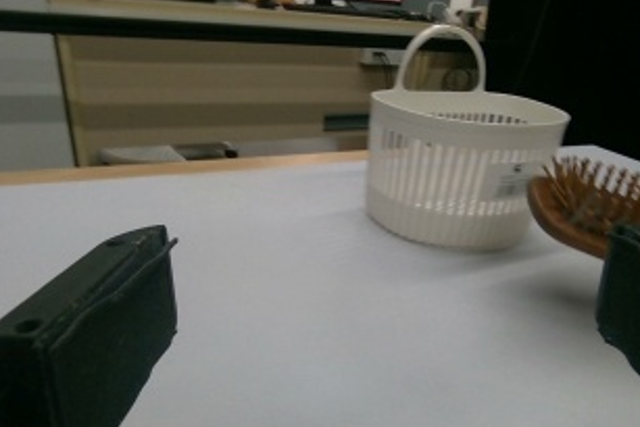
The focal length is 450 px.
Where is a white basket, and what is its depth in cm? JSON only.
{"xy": [463, 144], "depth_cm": 30.8}
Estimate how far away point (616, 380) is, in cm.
23.6
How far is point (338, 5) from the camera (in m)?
1.782
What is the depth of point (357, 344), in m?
0.244
